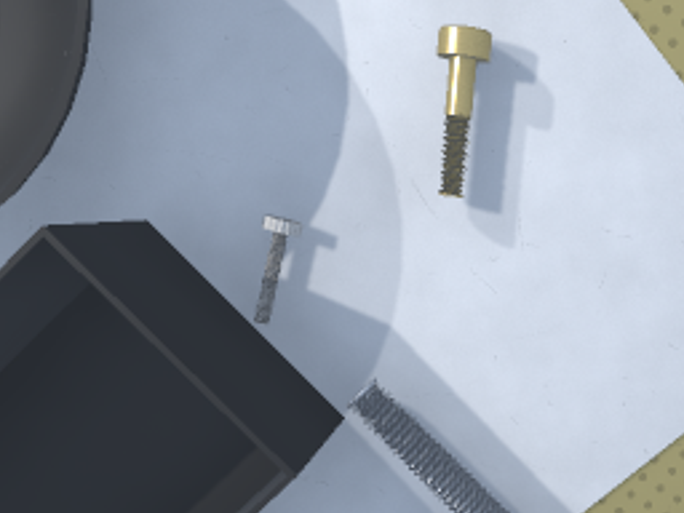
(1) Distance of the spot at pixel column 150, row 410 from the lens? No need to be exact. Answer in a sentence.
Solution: The camera sees the spot at pixel column 150, row 410 at a depth of 0.39 meters.
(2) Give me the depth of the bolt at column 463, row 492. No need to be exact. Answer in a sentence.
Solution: The estimated depth of the bolt at column 463, row 492 from the camera is 0.36 meters.
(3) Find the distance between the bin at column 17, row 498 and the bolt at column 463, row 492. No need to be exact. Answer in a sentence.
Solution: The straight-line distance between the bin at column 17, row 498 and the bolt at column 463, row 492 is 0.17 meters.
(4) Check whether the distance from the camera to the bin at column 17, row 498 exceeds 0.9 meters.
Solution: No.
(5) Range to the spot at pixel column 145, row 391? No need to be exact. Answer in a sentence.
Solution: Seen from the camera, the spot at pixel column 145, row 391 lies at a depth of 0.39 meters.
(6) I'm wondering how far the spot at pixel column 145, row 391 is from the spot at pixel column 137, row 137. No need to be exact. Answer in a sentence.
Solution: From the spot at pixel column 137, row 137 to the spot at pixel column 145, row 391 it is 0.09 meters.
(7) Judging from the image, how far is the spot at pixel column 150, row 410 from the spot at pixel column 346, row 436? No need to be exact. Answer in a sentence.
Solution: The spot at pixel column 150, row 410 and the spot at pixel column 346, row 436 are 0.07 meters apart.
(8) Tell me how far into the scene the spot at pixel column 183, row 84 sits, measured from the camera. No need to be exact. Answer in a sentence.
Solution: The distance from the camera to the spot at pixel column 183, row 84 is 0.39 meters.
